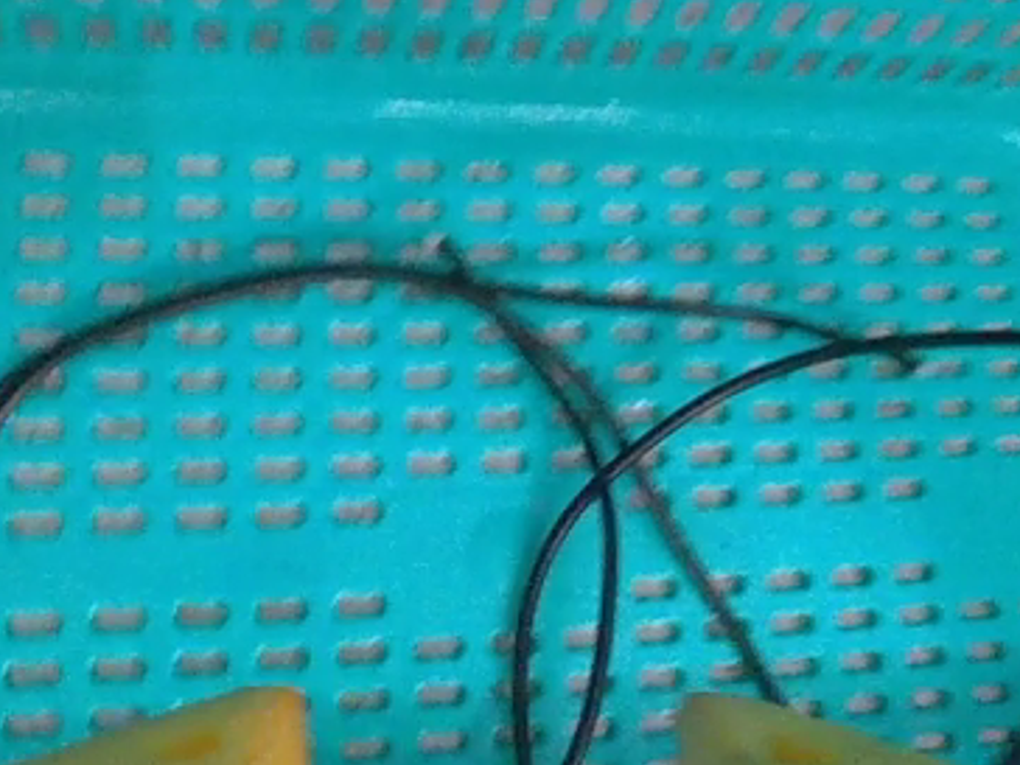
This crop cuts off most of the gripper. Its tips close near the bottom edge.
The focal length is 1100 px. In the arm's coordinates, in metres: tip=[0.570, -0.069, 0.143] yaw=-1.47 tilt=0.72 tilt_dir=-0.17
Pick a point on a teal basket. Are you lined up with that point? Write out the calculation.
Teal basket: pixel (15, 7)
Where the gripper would land if lowered straight down: (348, 663)
Offset right in the picture ≈ -0.068 m
Offset up in the picture ≈ 0.117 m
Picture right, in the arm's axes = (cos(yaw), sin(yaw)) = (cos(-1.47), sin(-1.47)) = (0.101, -0.995)
Picture up, in the arm's axes = (-sin(yaw), cos(yaw)) = (0.995, 0.101)
Move = offset right · picture right + offset up · picture up = -0.068 · (0.101, -0.995) + 0.117 · (0.995, 0.101) = (0.110, 0.079) m
Goal = tip + move = (0.570, -0.069) + (0.110, 0.079) = (0.680, 0.010) m
Length of the move = √(0.110² + 0.079²) = 0.135 m
Lined up (within 0.02 m)? 0.135 ≥ 0.02, so no
